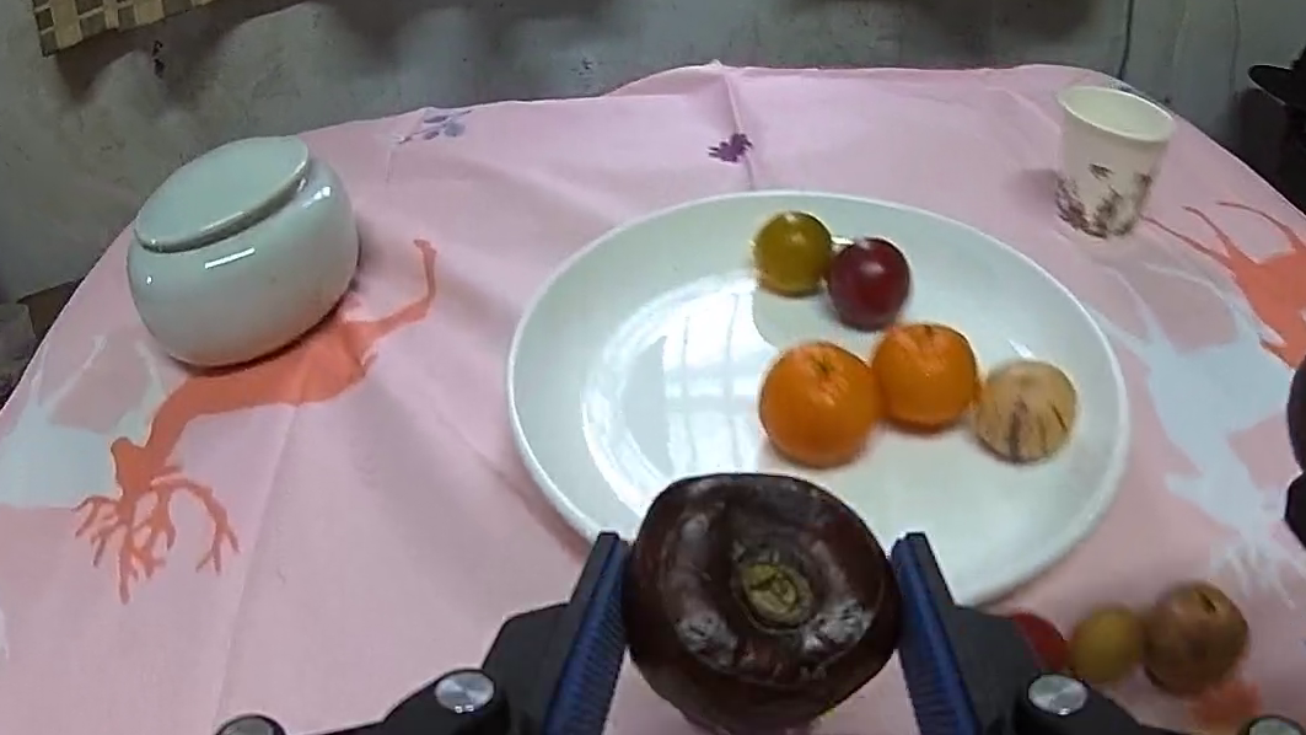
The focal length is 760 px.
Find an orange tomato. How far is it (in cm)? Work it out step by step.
Position in the image: (816, 401)
Edges: (764, 377), (871, 431)
Span in pixels = √((871 − 764)² + (431 − 377)²) = 120 px
Actual span ≈ 4.4 cm
Distance from the camera = focal length × actual span / span in pixels = 760 × 4.4 / 120 = 27.9 cm
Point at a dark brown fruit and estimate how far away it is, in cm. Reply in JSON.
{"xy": [761, 611], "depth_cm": 9.8}
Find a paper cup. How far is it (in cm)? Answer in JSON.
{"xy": [1116, 134], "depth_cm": 37.0}
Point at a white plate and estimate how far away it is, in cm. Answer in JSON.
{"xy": [645, 350], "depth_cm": 33.5}
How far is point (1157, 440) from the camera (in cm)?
30.6
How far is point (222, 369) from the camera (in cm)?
32.4
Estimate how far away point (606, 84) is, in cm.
98.0
